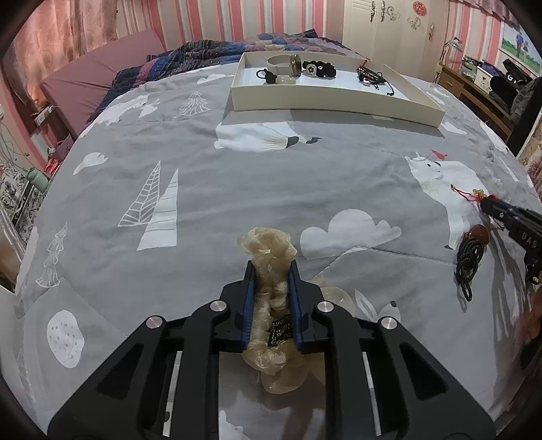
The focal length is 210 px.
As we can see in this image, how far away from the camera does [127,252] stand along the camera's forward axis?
132mm

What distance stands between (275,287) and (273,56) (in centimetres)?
44.4

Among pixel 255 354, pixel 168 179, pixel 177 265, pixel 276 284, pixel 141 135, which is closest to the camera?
pixel 255 354

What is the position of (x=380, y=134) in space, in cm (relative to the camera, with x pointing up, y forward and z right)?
(9.8, 21.2, 13.0)

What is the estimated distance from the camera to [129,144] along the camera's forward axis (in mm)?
214

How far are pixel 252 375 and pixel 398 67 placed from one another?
3.10 meters

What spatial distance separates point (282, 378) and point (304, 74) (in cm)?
42.5

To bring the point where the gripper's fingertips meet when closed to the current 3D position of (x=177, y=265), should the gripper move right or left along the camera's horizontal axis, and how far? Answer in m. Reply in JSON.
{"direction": "left", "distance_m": 0.063}

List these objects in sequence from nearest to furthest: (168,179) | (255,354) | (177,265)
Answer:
(255,354) → (177,265) → (168,179)

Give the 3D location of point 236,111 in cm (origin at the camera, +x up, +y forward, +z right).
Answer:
(13.2, 23.8, -4.3)

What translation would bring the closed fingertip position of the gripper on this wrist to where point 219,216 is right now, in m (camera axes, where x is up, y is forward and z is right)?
(0.035, 0.020, -0.038)

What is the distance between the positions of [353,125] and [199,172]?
0.597ft

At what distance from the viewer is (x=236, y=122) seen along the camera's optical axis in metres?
0.22

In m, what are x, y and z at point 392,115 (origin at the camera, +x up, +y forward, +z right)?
(0.142, 0.236, 0.173)

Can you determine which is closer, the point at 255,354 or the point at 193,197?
the point at 255,354

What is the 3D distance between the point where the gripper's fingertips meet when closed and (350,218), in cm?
7.0

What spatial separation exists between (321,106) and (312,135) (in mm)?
64

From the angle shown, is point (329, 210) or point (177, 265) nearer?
point (177, 265)

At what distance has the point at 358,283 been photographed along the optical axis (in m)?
0.12

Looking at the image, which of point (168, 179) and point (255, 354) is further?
point (168, 179)

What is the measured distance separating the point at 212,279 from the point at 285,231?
0.06 m

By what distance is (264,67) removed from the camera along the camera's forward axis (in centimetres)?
35.8

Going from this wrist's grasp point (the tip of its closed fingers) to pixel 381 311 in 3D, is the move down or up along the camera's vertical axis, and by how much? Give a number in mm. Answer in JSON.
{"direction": "down", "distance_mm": 25}

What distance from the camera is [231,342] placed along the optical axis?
64 millimetres

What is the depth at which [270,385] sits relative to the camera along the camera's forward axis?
0.264 ft

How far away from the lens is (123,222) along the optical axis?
0.485 feet

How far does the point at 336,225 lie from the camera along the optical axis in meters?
0.14
